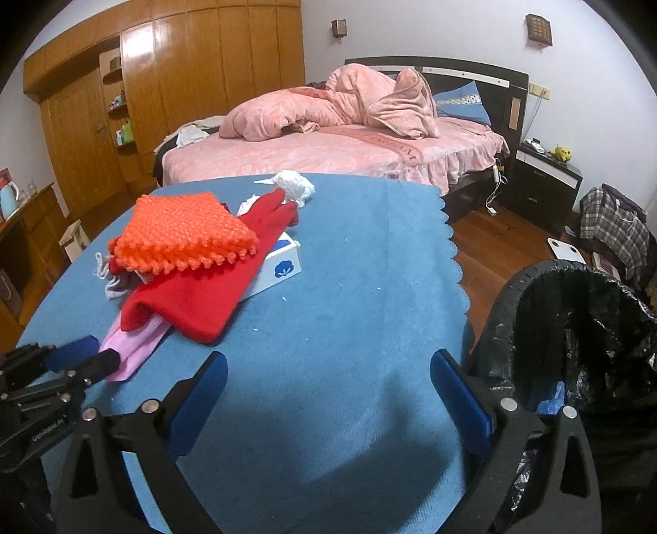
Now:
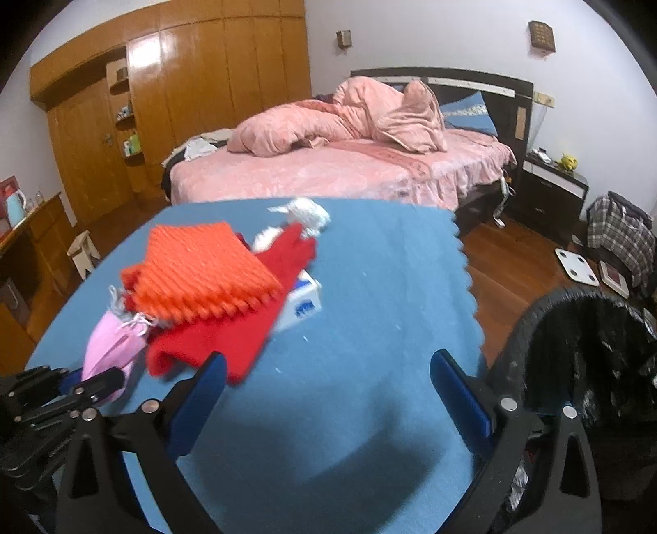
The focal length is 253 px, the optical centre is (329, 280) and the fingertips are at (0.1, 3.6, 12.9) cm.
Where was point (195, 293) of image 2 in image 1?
[173, 245]
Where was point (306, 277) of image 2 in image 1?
[286, 237]
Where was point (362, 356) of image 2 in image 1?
[342, 318]
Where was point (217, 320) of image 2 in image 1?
[194, 273]
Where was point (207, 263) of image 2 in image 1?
[188, 223]
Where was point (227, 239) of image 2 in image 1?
[210, 205]
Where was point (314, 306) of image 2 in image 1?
[294, 267]
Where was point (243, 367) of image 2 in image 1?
[219, 324]
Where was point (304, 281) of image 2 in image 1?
[284, 241]
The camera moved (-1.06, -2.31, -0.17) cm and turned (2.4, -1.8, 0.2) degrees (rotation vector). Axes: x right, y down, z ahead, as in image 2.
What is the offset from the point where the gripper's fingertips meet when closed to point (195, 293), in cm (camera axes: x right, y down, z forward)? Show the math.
Same point in image 1: (173, 245)
Lens distortion: too large to triangulate
Estimated depth: about 15.0 cm
Right of the camera: about -8.8 cm
Down from the camera: about 0.9 cm
From the fingertips = (right, down, depth) - fingertips = (-8.8, 0.9, 15.0) - (0.1, 3.6, 12.9) = (-8.9, -2.7, 2.1) cm
Between the fingers? no
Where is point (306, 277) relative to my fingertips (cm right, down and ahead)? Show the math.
Same point in image 1: (286, 237)
Lens distortion: small
With the camera's turn undone = (286, 237) rotated by (-2.4, 1.8, -0.2) degrees = (294, 248)
Parallax in y = 248 - 277 = -29 px
Pixels from centre = 248 - 280 = -32 px
Depth = (focal length * move down - pixels from centre * move ahead) / parallax = (253 * (-2.31) - (-32) * (-0.17)) / (-29) = (-584.43 - 5.44) / (-29) = -589.87 / (-29) = 20.3 cm
Right of the camera = (x - centre x) * depth / focal length = (306 - 329) * 20.3 / 253 = -1.8 cm
Down from the camera = (y - centre y) * depth / focal length = (277 - 280) * 20.3 / 253 = -0.2 cm
From the fingertips = (right, down, depth) - fingertips = (-1.8, -0.2, 20.3) - (0.1, 3.6, 12.9) = (-1.9, -3.8, 7.4) cm
Between the fingers? no
